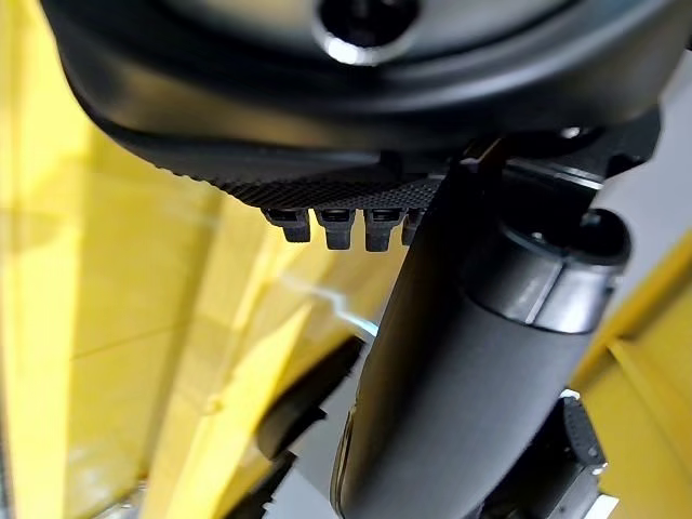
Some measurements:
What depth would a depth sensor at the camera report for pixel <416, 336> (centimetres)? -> Depth: 6.7 cm.
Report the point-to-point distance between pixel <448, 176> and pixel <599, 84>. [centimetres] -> I'd say 2.5 cm.
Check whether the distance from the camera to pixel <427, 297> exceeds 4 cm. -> Yes.
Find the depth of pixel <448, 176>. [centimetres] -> Somewhere near 6.2 cm.
